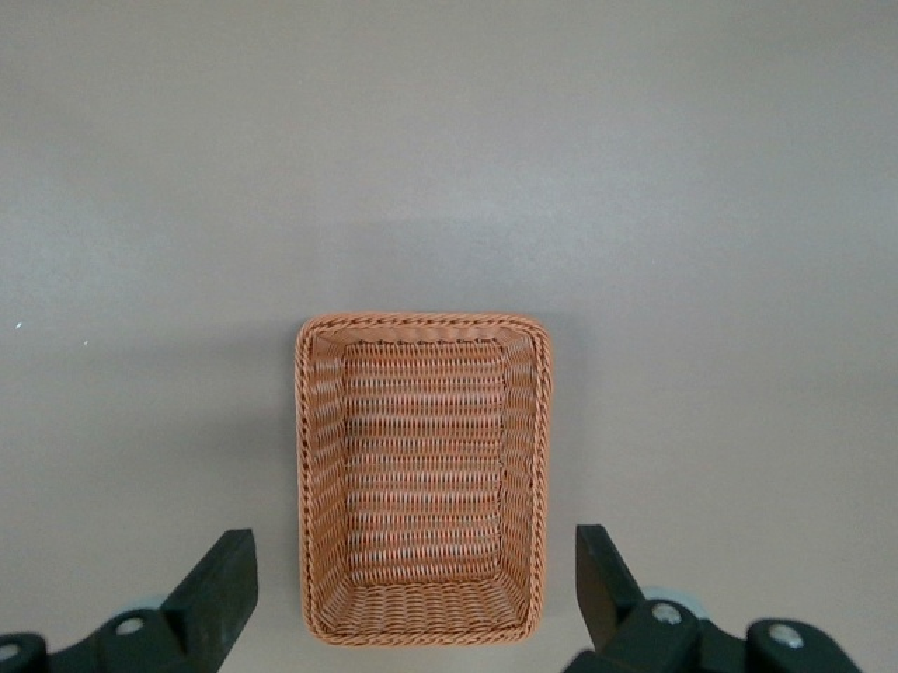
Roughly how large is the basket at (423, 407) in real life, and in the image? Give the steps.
Physical size ≈ 33.2 cm
Opposite edges: (423, 314), (423, 644)
Apparent size = 644 - 314 = 330 px
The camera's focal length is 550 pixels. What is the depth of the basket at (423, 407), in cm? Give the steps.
Depth = focal length * physical size / apparent size = 550 * 33.2 / 330 = 55.3 cm
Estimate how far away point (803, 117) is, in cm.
54.8
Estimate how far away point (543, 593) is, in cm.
54.5
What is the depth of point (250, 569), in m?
0.15
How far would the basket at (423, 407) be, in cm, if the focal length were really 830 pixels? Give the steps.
Depth = focal length * physical size / apparent size = 830 * 33.2 / 330 = 83.5 cm
